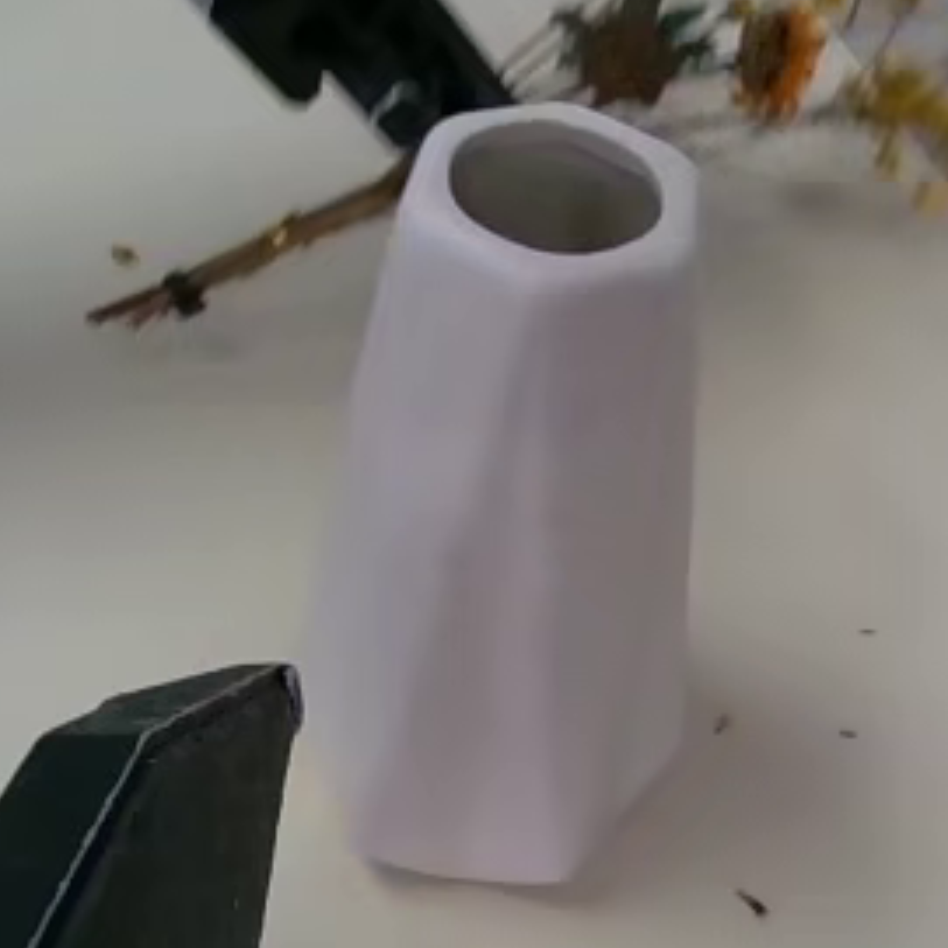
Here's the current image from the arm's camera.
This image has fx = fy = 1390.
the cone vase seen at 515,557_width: 6 cm
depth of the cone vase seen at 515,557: 21 cm
